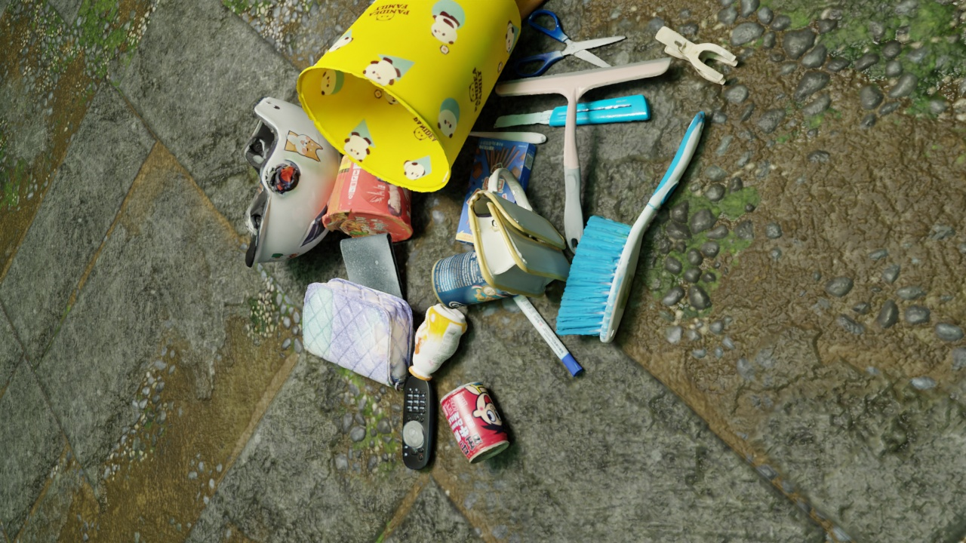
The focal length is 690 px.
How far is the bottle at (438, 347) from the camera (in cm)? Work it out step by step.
Opposite edges: (455, 308), (420, 379)
Actual size parallel to the image plane ≈ 11.4 cm
Apparent size = √((455 − 420)² + (379 − 308)²) = 79 px
Distance from the camera = focal length × actual size / apparent size = 690 × 11.4 / 79 = 99.6 cm
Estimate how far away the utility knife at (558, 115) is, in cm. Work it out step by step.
Opposite edges: (497, 119), (649, 108)
Actual size parallel to the image plane ≈ 21.1 cm
Apparent size = √((649 − 497)² + (119 − 108)²) = 152 px
Distance from the camera = focal length × actual size / apparent size = 690 × 21.1 / 152 = 95.8 cm
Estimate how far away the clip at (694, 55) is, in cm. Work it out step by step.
Opposite edges: (655, 35), (725, 80)
Actual size parallel to the image plane ≈ 10.3 cm
Apparent size = √((725 − 655)² + (80 − 35)²) = 83 px
Distance from the camera = focal length × actual size / apparent size = 690 × 10.3 / 83 = 85.6 cm
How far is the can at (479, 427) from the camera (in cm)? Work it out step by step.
Opposite edges: (459, 386), (492, 456)
Actual size parallel to the image plane ≈ 10.6 cm
Apparent size = √((492 − 459)² + (456 − 386)²) = 77 px
Distance from the camera = focal length × actual size / apparent size = 690 × 10.6 / 77 = 95.0 cm
